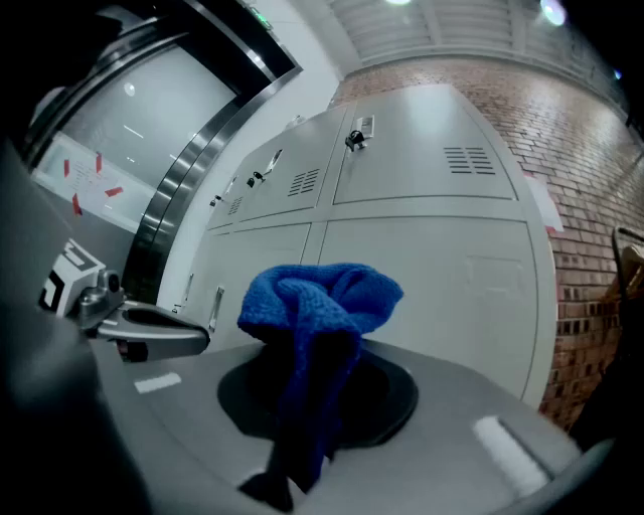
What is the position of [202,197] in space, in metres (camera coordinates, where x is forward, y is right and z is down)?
(0.576, -0.558, -0.277)

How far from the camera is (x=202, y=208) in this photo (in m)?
0.58

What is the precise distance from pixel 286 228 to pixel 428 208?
223 mm

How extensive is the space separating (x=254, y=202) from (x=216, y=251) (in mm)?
187

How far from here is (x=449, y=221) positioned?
14.0 centimetres

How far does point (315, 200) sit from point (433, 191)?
183 millimetres

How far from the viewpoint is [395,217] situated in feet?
0.57

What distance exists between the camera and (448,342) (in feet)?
0.34

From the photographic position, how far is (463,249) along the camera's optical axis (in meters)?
0.12

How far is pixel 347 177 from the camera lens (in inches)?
9.46

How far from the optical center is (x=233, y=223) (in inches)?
15.86

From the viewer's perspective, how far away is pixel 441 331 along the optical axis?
0.364ft

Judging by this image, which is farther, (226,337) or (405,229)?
(226,337)

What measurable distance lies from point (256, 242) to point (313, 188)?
6.32 inches

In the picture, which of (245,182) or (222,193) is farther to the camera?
(222,193)

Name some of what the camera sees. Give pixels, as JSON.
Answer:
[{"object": "blue cloth", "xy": [320, 301]}]

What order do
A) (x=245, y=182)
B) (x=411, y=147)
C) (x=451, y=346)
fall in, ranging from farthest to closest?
(x=245, y=182) > (x=411, y=147) > (x=451, y=346)

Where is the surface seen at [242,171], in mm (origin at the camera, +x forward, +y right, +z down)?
(595, -367, -391)
